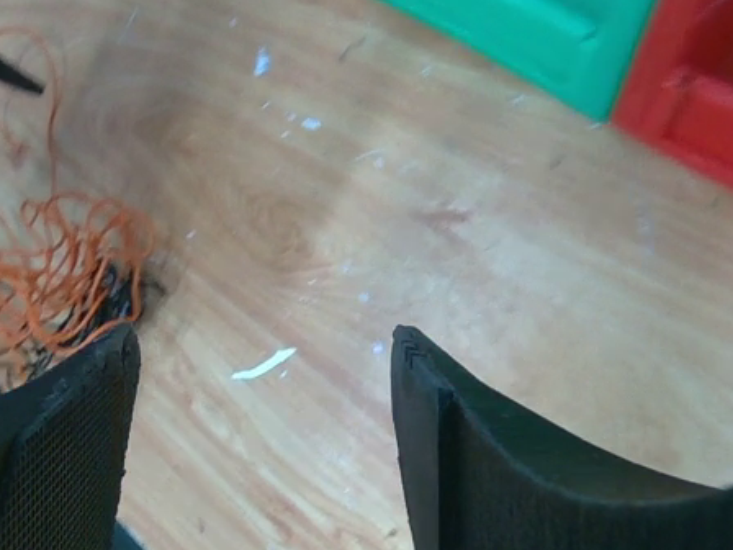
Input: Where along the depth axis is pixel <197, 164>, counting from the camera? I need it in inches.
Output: 13.0 in, roughly.
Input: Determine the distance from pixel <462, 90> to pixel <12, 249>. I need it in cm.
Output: That's roughly 26.9 cm.
